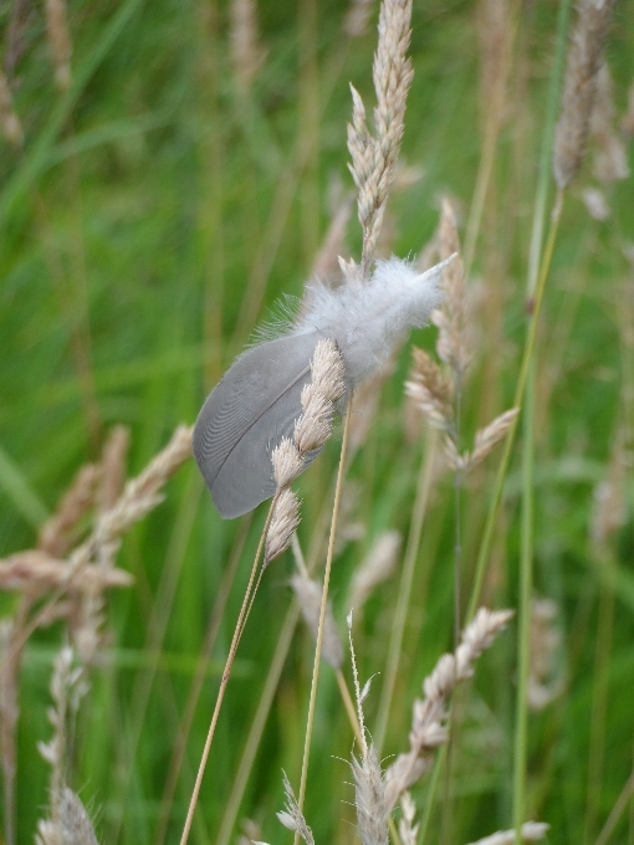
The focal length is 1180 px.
1. Please work out how wide the gray feather at (x=251, y=420) is. Report lengths in centimeters. Leave out the unit.
2.4
2. Give me a length estimate for the white down fluff at (x=372, y=312). Report lengths in centimeters. Leave out the unit.
3.6
